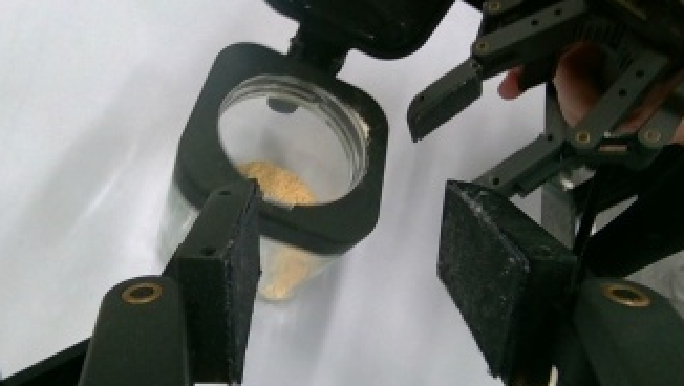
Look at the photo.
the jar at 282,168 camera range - 25.5 centimetres
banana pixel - not visible
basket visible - no
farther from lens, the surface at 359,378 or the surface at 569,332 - the surface at 359,378
